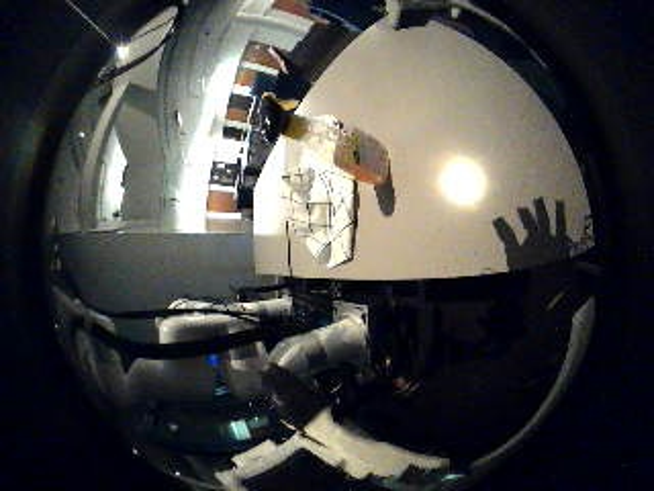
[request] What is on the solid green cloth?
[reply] The cloth is white with dark lines.
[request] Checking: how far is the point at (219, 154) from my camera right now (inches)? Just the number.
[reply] 152.3
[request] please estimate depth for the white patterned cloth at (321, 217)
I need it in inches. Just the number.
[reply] 15.1
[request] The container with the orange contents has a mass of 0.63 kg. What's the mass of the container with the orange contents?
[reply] 0.63 kg
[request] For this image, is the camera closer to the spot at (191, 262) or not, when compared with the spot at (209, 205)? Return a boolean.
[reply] True
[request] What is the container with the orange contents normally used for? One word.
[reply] Storage
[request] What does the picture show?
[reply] A fisheye view of a pale table holding a bottle-like container with orange contents and a white cloth with dark lines, with robotic equipment nearby.
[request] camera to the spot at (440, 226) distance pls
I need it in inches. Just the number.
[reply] 7.5
